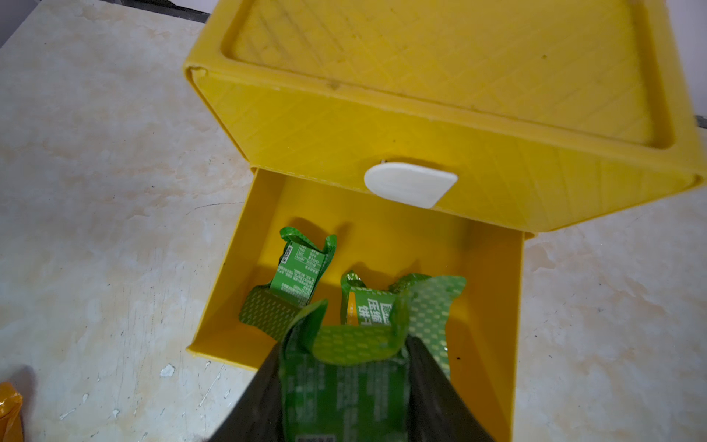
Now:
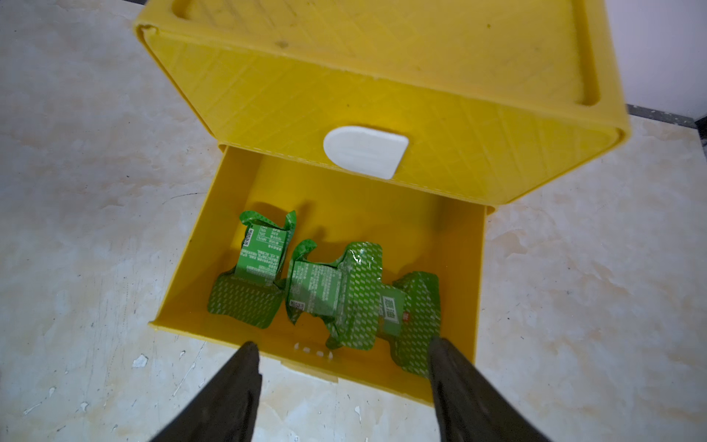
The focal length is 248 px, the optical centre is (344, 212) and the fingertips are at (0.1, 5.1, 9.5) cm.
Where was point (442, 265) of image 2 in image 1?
[470, 282]
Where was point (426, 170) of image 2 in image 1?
[466, 199]
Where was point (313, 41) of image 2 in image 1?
[362, 78]
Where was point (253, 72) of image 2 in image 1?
[299, 109]
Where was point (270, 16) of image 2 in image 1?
[316, 52]
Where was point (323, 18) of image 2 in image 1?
[371, 52]
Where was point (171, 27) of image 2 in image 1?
[221, 69]
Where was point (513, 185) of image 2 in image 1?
[560, 215]
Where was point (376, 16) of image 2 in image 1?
[425, 48]
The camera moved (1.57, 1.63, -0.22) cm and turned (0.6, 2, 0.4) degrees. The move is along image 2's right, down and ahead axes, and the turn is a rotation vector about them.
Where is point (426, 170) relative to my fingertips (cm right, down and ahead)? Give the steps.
Same point in image 1: (466, 199)
Lens distortion: small
With the camera's turn undone = (466, 199) rotated by (-0.6, -2, -0.4) degrees = (455, 201)
Shift in y = 201 − 170 = 31 px
Pixels from centre = 201 − 212 = -11 px
Depth = (focal length × move down − pixels from centre × move ahead) / shift = (248 × 1.63 − (-11) × (-0.22)) / 31 = (404.24 − 2.42) / 31 = 401.82 / 31 = 13.0 cm
Right of the camera = (x − centre x) × depth / focal length = (426 − 344) × 13.0 / 248 = 4.3 cm
Down from the camera = (y − centre y) × depth / focal length = (170 − 212) × 13.0 / 248 = -2.2 cm
From the fingertips = (right, down, depth) − fingertips = (4.3, -2.2, 13.0) − (0.1, 5.1, 9.5) = (4.2, -7.3, 3.5) cm
If I closed now, would that point be between the fingertips? no
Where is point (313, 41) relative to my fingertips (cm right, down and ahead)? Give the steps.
Same point in image 1: (362, 78)
Lens distortion: small
With the camera's turn undone = (362, 78) rotated by (-0.6, -2, -0.4) degrees = (352, 81)
Shift in y = 81 − 41 = 40 px
Pixels from centre = 81 − 212 = -131 px
Depth = (focal length × move down − pixels from centre × move ahead) / shift = (248 × 1.63 − (-131) × (-0.22)) / 40 = (404.24 − 28.82) / 40 = 375.42 / 40 = 9.4 cm
Right of the camera ≈ -1.2 cm
Down from the camera ≈ -6.0 cm
From the fingertips = (right, down, depth) − fingertips = (-1.2, -6.0, 9.4) − (0.1, 5.1, 9.5) = (-1.3, -11.1, -0.1) cm
If I closed now, would that point be between the fingertips? no
